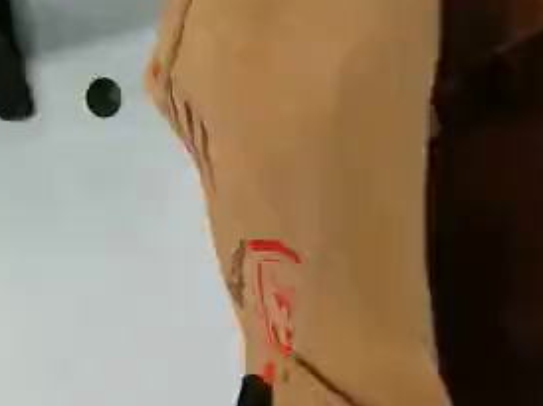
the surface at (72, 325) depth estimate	100.1 cm.
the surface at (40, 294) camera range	102.0 cm.
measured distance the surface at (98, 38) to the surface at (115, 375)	67.3 cm.
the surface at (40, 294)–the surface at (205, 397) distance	40.9 cm.
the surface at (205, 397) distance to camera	93.1 cm.
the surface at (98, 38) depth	102.0 cm.
